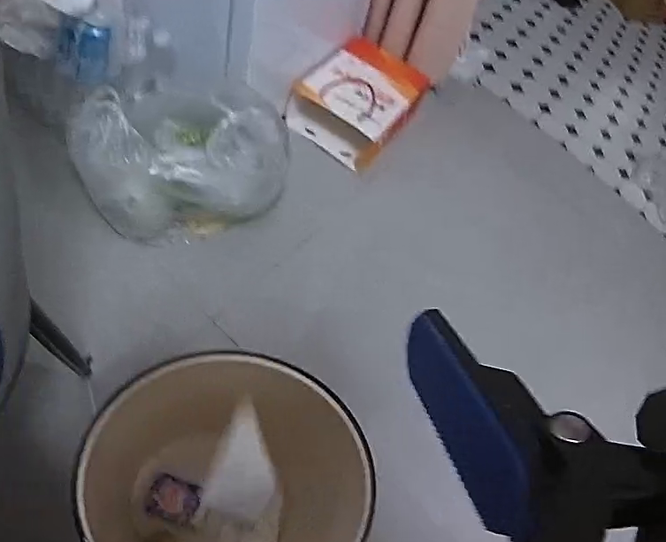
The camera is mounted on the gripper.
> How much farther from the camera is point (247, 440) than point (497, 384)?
Close to 53.4 cm.
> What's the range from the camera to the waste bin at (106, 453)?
That's 43.9 cm.
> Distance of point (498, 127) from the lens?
Roughly 131.6 cm.
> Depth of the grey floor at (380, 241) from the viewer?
Approximately 106.1 cm.
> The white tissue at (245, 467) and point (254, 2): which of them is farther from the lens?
Point (254, 2) is the farther one.
